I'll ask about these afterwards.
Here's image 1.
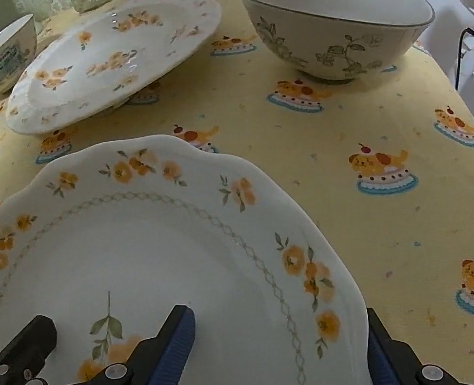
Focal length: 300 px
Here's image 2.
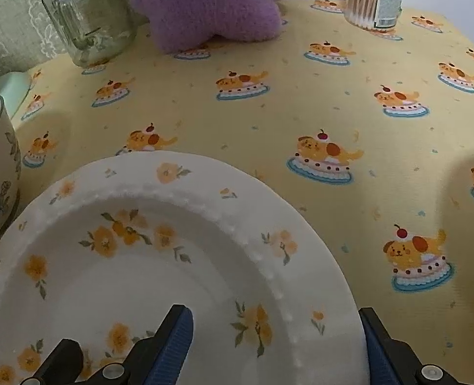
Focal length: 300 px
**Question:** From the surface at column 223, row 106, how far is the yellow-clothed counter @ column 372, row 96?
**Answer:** 10.4 cm

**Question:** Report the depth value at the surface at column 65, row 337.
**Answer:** 12.7 cm

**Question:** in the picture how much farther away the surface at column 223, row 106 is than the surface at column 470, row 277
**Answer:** 8.6 cm

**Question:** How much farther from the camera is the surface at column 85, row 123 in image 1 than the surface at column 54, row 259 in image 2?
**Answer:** 7.3 cm

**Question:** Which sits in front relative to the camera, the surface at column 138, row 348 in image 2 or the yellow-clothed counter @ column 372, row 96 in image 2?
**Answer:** the surface at column 138, row 348 in image 2

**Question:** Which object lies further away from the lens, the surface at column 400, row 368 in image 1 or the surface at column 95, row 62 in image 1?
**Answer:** the surface at column 95, row 62 in image 1

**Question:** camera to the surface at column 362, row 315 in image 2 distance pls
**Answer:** 9.7 cm

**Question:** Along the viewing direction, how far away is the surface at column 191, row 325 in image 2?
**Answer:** 11.2 cm

